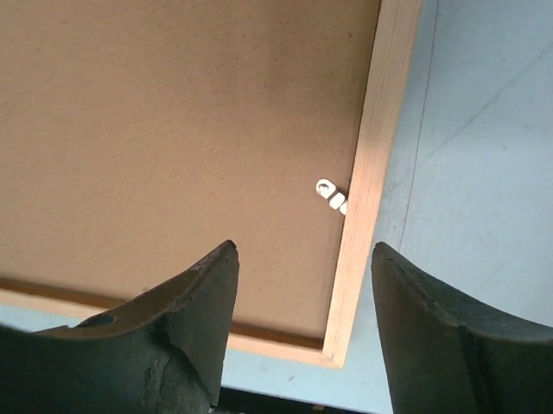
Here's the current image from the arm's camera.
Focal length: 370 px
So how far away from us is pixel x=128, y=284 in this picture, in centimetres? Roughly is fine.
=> 25 cm.
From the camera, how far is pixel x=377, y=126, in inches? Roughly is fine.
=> 6 in.
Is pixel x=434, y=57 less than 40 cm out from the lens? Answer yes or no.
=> Yes.
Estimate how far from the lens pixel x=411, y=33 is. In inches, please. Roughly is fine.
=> 5 in.
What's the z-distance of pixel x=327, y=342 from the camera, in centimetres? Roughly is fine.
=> 22 cm.
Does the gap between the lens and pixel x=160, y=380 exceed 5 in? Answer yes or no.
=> No.
